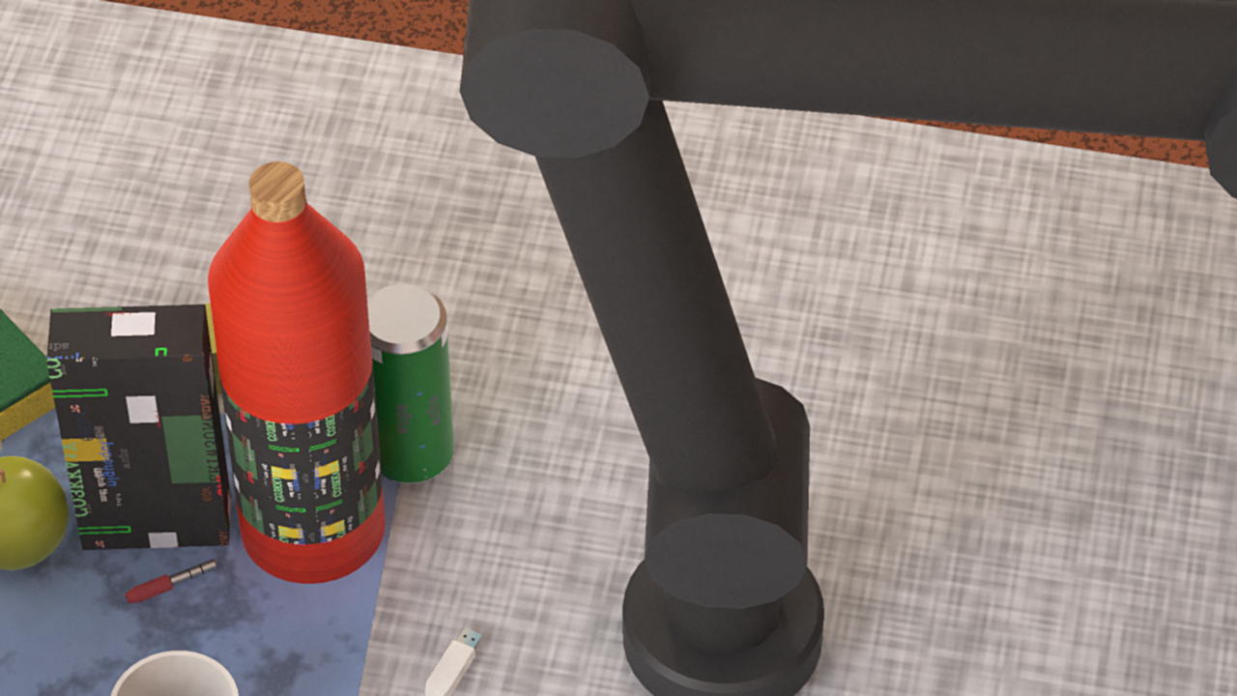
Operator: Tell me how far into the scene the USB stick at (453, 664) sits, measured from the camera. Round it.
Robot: About 7 ft.
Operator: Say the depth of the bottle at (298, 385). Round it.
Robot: Somewhere near 7 ft.
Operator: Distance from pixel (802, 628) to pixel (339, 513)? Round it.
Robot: The distance is about 1 ft.
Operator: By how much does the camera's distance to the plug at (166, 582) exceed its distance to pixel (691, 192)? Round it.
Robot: The plug at (166, 582) sits 1 ft further back.
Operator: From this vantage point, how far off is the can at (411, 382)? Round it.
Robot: Close to 7 ft.
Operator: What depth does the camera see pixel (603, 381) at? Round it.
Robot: Looks like 8 ft.
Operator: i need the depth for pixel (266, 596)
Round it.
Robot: 7 ft.
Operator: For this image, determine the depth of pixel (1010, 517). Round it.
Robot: 7 ft from the camera.
